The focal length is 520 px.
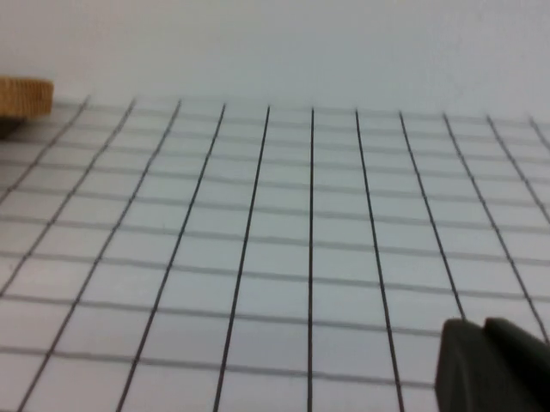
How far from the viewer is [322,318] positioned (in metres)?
0.28

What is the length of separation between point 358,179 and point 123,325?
0.689 feet

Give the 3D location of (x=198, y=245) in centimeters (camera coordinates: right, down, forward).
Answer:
(-4.2, 2.1, 31.5)

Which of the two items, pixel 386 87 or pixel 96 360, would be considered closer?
pixel 96 360

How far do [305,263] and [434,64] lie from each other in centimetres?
24.1

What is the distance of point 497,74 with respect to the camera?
1.494 feet

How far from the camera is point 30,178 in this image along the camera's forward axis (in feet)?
1.20

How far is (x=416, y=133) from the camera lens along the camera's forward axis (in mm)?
462

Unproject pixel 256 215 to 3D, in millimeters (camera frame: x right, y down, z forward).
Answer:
(-7, 2, 344)

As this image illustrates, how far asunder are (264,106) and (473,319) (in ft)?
0.89

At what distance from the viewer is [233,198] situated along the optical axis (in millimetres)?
357

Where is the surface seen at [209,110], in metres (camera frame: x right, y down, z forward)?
(-0.052, -0.090, 0.459)

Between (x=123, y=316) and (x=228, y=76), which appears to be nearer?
(x=123, y=316)

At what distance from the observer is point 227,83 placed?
0.46 m

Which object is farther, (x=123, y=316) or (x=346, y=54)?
(x=346, y=54)

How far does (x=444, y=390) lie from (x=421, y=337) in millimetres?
171

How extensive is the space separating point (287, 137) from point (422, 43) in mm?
137

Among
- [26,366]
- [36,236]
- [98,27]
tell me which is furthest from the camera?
[98,27]

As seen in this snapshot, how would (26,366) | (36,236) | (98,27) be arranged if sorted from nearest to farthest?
(26,366) < (36,236) < (98,27)

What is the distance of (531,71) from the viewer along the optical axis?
45.4 centimetres

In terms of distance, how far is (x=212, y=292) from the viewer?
286 mm

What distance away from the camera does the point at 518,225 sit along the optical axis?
0.37 metres

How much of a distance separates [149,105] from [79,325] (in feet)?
0.82
